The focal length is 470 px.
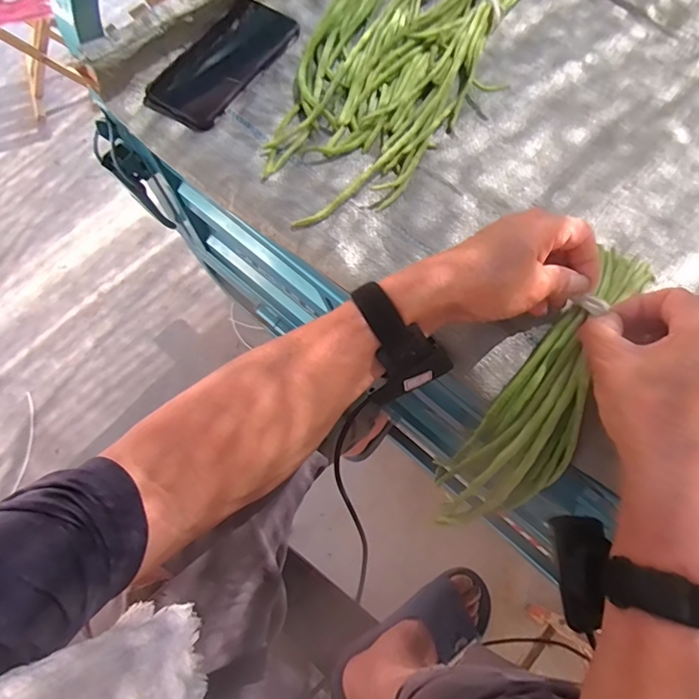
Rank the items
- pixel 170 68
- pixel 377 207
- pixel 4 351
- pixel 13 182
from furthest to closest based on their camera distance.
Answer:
pixel 13 182
pixel 4 351
pixel 170 68
pixel 377 207

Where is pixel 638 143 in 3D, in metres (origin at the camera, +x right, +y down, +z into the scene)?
(0.292, -0.209, 0.475)

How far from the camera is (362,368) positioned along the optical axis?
1.061 feet

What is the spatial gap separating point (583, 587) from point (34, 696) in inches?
12.12

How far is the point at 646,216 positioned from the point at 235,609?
522mm

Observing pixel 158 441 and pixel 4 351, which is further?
pixel 4 351

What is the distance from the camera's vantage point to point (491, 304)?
12.58 inches

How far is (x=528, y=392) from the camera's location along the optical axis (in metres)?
0.370

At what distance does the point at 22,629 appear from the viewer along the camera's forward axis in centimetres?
21.4

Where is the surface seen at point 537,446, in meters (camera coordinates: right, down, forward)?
(0.149, 0.077, 0.373)

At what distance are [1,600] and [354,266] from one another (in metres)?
0.321

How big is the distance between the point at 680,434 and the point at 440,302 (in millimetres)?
161

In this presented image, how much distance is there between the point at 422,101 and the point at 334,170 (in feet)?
0.388

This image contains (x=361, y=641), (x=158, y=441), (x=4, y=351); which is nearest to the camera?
(x=158, y=441)

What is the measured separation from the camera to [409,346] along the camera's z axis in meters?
0.322

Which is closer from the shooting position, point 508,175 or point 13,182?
point 508,175

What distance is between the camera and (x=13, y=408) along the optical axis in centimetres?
124.4

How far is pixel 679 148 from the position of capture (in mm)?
472

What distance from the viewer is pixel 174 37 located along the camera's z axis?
48.7cm

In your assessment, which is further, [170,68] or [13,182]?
[13,182]

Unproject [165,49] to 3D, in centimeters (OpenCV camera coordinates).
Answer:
(-18.9, -30.9, 48.3)

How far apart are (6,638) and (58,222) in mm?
1522

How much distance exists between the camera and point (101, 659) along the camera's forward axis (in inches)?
9.36
